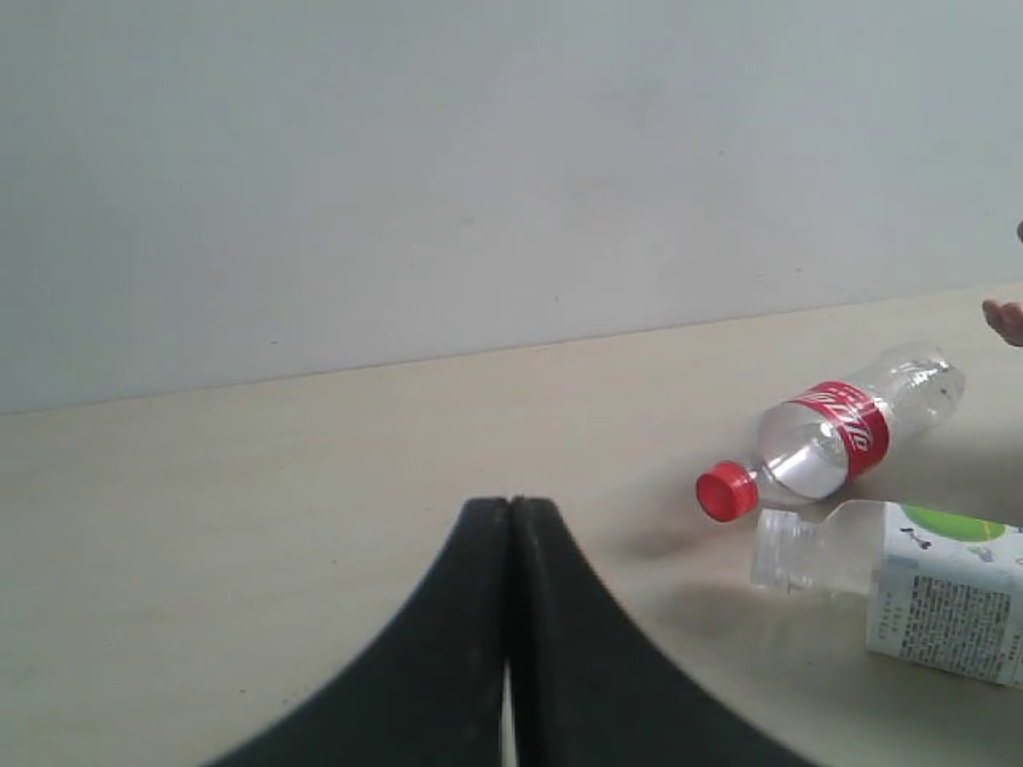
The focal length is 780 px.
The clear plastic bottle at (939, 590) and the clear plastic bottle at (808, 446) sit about thirteen centimetres from each other.
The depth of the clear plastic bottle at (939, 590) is thirty-four centimetres.
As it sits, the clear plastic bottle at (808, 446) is six centimetres tall.
